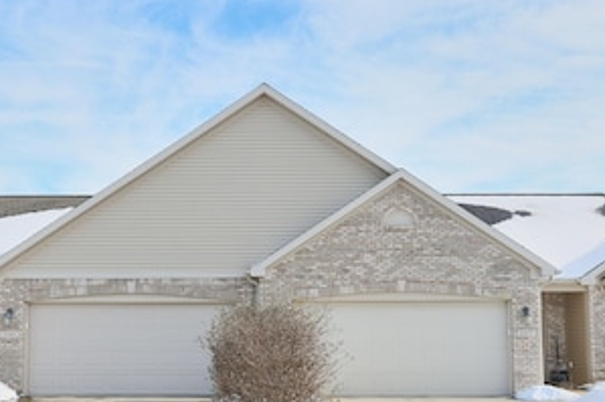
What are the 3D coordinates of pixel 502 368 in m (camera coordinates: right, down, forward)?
(4.34, 3.68, 15.48)

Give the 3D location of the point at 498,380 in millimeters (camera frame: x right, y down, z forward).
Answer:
(4252, 3941, 15447)

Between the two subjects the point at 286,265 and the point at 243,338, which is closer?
the point at 243,338

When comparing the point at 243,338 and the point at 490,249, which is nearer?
the point at 243,338

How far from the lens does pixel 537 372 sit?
50.6 feet

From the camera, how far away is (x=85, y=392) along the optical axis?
15457 millimetres

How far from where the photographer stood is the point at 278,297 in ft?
50.4

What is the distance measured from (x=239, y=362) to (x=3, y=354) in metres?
8.76

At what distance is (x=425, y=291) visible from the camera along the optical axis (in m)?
15.5

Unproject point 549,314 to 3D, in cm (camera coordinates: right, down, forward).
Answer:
(647, 303, 1893)

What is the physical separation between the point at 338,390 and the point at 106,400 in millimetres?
4966

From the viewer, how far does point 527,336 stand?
1551 cm

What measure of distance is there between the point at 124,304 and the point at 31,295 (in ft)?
6.88

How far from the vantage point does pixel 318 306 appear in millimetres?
15514

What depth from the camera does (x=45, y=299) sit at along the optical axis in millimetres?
15715

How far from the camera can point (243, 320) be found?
9911 mm

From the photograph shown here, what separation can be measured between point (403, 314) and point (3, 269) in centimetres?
905

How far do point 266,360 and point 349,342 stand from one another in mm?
6618

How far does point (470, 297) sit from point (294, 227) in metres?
4.24

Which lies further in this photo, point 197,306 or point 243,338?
point 197,306

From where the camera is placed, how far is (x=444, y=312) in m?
15.6
